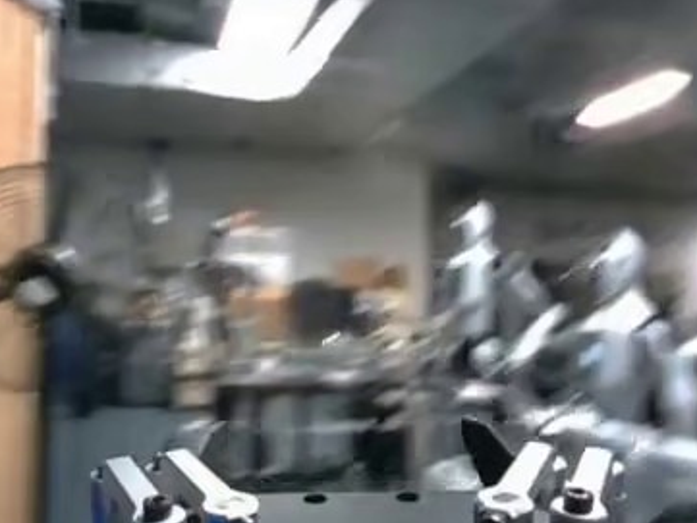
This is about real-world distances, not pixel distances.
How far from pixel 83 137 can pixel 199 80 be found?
1.815 m

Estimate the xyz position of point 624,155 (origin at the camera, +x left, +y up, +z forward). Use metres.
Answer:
(-3.403, 1.303, 7.993)

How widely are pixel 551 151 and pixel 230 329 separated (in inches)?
205.69

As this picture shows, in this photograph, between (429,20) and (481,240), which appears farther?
(429,20)

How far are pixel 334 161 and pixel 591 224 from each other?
3282 mm

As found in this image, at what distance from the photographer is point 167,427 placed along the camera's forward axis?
201.26 inches

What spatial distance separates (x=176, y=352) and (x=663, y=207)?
611.4 centimetres

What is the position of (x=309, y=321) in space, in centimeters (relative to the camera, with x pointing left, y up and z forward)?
(26.2, -40.1, 422.2)

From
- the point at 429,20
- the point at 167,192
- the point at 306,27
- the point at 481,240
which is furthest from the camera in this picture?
the point at 167,192

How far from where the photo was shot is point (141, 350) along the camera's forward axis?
244.74 inches

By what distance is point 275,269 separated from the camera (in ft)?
23.708

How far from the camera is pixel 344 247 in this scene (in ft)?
24.908

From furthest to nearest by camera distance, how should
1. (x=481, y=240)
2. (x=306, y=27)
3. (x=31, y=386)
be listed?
(x=306, y=27) → (x=481, y=240) → (x=31, y=386)

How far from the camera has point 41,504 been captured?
129.5 centimetres

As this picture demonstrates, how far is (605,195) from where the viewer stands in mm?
7991

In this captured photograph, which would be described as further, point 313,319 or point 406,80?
point 406,80

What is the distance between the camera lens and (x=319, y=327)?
422.7 centimetres

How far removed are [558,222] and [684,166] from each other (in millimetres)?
1736

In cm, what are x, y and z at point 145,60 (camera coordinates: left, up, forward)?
(198.4, 195.4, 616.8)

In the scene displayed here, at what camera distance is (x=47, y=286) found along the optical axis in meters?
1.225

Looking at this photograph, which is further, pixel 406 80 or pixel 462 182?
pixel 462 182

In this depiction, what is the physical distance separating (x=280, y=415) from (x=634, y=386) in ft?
8.168

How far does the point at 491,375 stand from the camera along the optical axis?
279.2 centimetres
